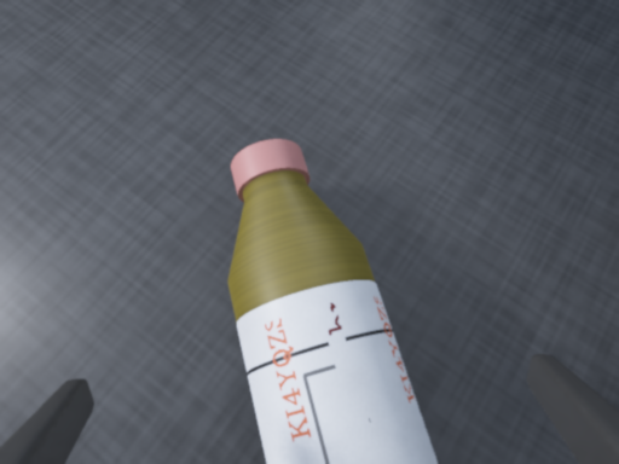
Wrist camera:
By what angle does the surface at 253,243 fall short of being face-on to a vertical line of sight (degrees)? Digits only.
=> 41
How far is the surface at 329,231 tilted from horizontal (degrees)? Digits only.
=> 38
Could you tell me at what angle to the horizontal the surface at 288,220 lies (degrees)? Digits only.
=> 23
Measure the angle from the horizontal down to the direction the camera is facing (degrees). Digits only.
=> 69
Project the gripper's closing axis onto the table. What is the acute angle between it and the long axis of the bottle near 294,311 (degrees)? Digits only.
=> 77
